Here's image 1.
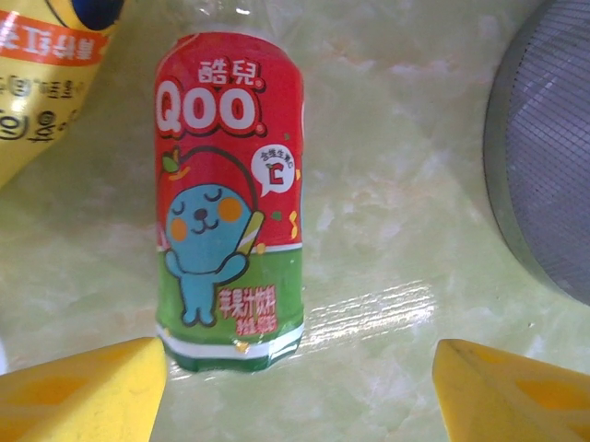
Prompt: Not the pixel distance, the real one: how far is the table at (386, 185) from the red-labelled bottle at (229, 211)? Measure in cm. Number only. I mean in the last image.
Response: 10.7

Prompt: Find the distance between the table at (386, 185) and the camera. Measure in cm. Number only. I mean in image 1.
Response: 20.2

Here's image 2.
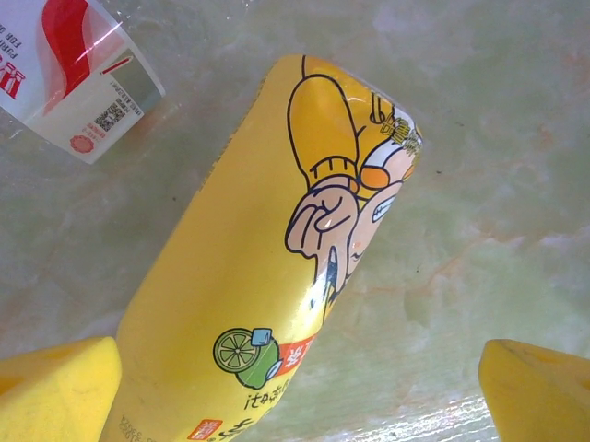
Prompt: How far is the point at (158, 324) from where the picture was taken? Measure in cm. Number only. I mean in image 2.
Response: 11.3

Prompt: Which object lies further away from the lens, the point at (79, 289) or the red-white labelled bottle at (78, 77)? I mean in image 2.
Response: point at (79, 289)

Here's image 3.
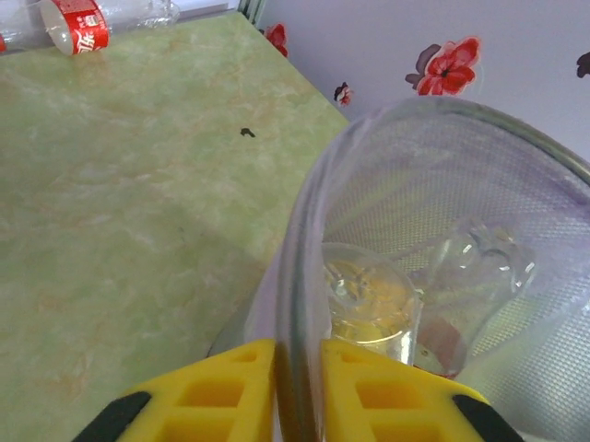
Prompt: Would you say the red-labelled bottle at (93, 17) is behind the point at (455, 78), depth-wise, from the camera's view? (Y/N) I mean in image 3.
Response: N

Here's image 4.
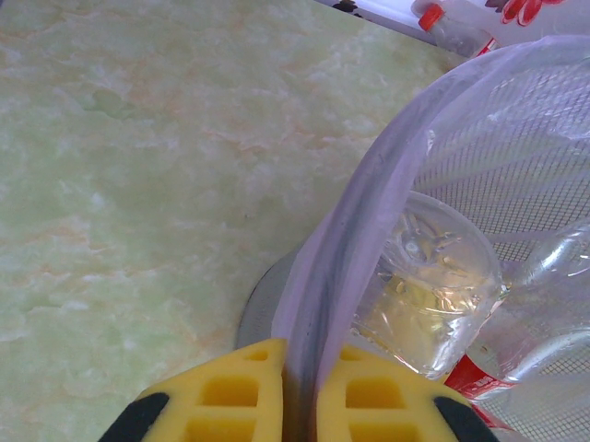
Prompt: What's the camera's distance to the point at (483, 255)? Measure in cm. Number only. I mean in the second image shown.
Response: 18.8

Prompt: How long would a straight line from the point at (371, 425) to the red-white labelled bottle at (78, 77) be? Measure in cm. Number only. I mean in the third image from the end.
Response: 19.5

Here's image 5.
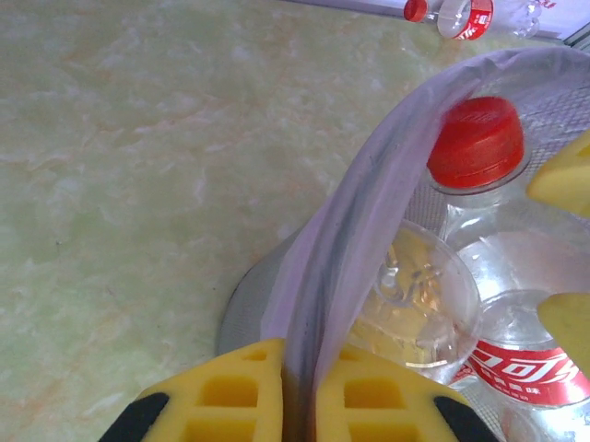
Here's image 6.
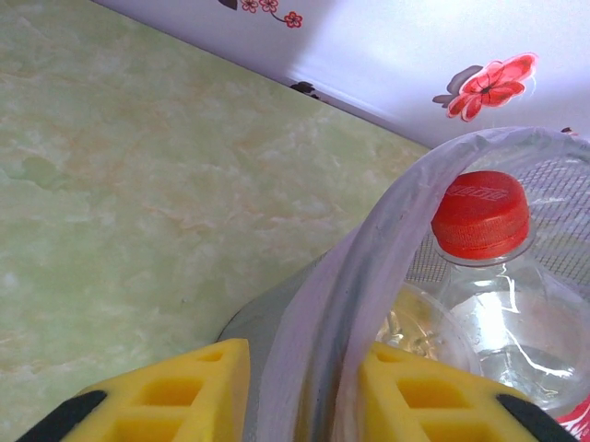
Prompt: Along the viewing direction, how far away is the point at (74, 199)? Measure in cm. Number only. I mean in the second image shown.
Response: 17.7

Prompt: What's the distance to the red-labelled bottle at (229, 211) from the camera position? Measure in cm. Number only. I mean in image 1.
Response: 12.7

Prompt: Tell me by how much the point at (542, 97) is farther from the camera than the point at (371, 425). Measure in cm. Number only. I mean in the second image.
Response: 2.7

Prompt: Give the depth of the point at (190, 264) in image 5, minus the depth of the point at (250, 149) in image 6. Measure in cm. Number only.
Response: -7.7

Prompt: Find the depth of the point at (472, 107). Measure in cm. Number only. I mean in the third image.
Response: 19.3

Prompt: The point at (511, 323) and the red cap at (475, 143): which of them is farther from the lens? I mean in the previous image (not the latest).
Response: point at (511, 323)

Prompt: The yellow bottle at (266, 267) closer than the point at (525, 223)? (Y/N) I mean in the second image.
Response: Y

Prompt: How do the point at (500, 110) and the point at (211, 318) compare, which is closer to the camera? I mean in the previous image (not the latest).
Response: point at (500, 110)

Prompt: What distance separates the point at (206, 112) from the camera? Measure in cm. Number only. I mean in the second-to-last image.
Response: 38.8

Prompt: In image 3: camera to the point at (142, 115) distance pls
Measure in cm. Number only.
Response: 45.3

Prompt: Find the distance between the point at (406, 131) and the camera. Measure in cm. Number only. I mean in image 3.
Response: 18.9

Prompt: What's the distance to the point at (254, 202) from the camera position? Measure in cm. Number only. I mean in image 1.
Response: 12.9

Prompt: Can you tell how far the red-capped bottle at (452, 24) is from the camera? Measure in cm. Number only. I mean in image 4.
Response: 48.0

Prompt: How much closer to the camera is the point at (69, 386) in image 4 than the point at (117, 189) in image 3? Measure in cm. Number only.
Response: 10.2

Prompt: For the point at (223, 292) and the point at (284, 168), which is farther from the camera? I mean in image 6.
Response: point at (284, 168)

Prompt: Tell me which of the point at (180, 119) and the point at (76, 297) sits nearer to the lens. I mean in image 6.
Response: point at (76, 297)

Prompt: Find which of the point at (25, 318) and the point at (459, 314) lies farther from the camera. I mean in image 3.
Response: point at (25, 318)

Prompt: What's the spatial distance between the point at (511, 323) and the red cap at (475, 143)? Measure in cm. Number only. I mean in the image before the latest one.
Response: 8.1

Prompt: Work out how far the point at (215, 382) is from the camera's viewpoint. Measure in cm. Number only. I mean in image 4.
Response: 6.9

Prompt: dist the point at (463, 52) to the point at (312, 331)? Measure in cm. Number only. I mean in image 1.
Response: 17.9

